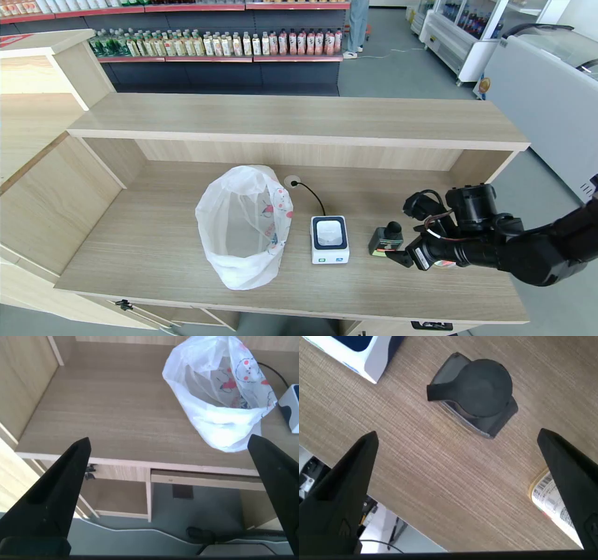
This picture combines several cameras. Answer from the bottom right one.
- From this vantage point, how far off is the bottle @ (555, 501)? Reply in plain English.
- It's about 19.9 cm away.
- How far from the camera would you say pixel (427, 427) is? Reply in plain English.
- It's roughly 24.2 cm from the lens.
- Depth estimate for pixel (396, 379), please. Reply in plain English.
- Estimated at 23.4 cm.
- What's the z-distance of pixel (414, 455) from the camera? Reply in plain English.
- Looks like 24.5 cm.
